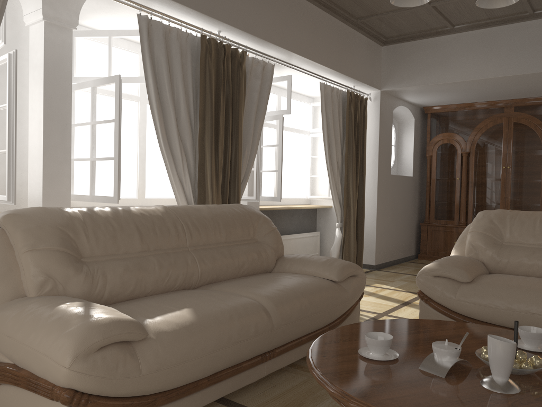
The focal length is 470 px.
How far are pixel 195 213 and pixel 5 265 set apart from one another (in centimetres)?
111

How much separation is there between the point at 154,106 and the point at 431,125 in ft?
16.1

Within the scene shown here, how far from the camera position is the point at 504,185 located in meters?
6.44

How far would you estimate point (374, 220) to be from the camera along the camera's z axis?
606 centimetres

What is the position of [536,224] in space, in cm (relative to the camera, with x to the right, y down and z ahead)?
(187, 15, 330)

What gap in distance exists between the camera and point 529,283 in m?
2.85

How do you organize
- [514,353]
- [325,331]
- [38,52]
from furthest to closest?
[38,52] > [325,331] > [514,353]

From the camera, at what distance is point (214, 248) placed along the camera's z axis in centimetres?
280

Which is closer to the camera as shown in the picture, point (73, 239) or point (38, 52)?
point (73, 239)

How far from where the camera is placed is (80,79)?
372cm

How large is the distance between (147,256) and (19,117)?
68.1 inches

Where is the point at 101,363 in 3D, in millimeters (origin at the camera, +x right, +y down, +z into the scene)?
(-558, 525, 1544)

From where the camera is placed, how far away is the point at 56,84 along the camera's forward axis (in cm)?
318

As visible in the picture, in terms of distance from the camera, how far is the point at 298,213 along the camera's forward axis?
6226mm

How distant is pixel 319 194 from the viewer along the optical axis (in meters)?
6.56

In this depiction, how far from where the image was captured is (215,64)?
3782mm

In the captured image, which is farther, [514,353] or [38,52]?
[38,52]

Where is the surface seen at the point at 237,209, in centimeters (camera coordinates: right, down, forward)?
(-23, 4, 320)

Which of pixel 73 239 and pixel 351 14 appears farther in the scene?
pixel 351 14

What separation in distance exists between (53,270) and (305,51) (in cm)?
339

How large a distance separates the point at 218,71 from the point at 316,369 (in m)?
2.78

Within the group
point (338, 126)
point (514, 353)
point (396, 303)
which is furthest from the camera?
point (338, 126)

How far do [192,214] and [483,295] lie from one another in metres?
1.85
